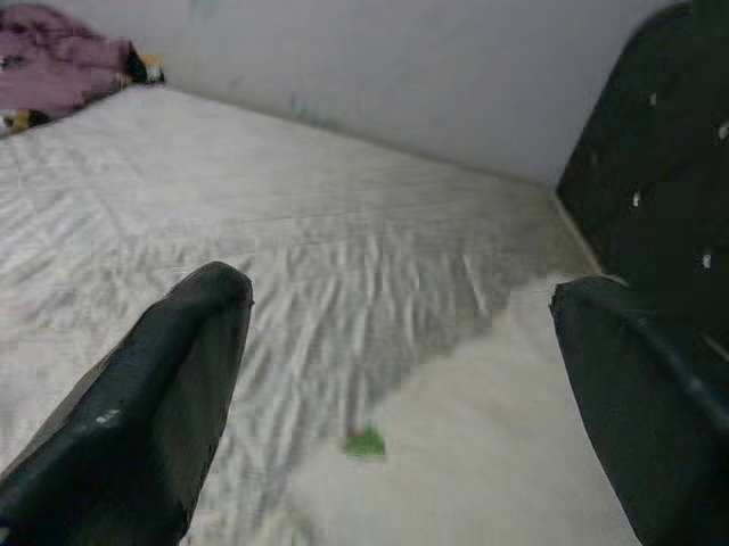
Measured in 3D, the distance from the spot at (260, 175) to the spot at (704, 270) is 870 millimetres.
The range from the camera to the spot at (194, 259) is 744 millimetres.
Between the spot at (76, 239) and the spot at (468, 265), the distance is 689 millimetres.
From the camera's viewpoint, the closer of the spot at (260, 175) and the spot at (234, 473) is the spot at (234, 473).
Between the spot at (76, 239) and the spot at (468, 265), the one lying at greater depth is the spot at (468, 265).
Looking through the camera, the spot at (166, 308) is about 74 millimetres away.
